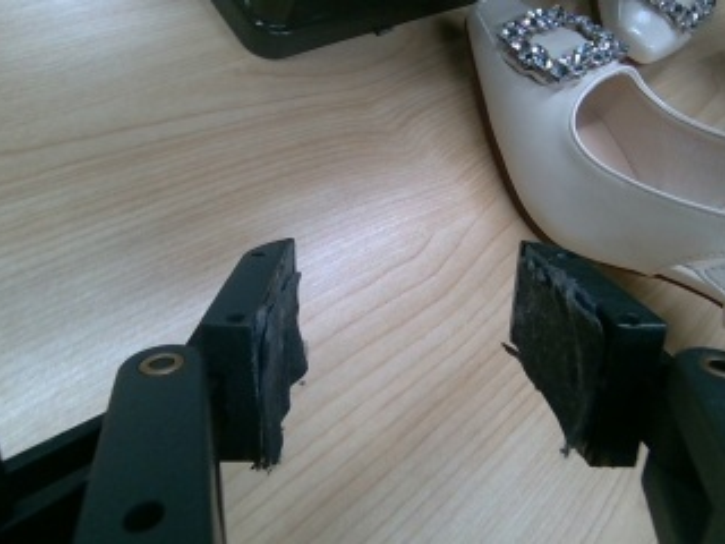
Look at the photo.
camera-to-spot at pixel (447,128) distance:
224 millimeters.
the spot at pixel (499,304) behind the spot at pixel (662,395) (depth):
124 millimeters.
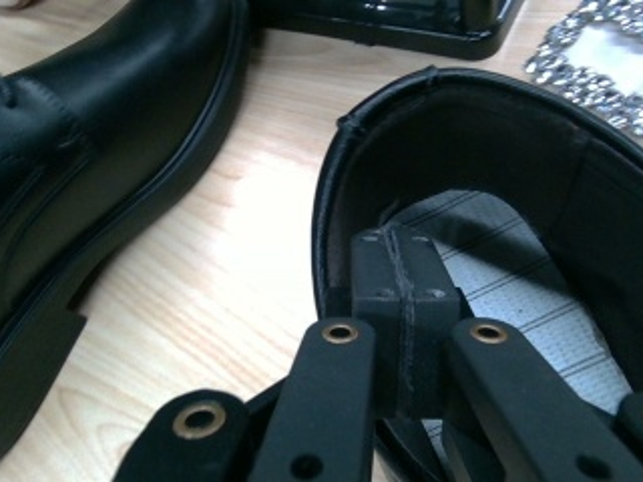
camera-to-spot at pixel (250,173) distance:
228 millimeters.
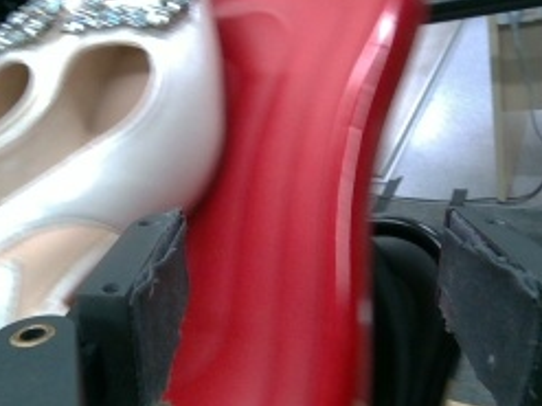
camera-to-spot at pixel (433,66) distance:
2635 millimeters.
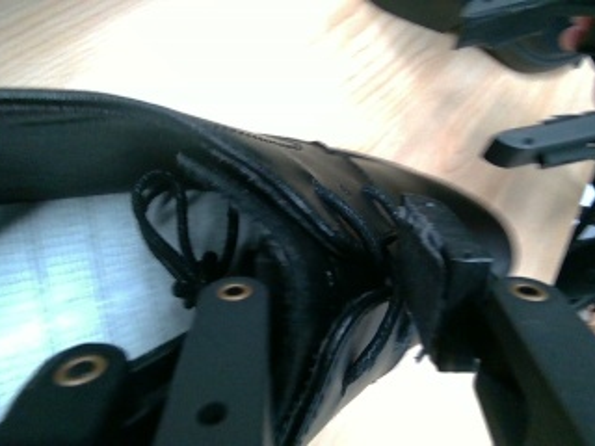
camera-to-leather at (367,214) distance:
111 millimeters.
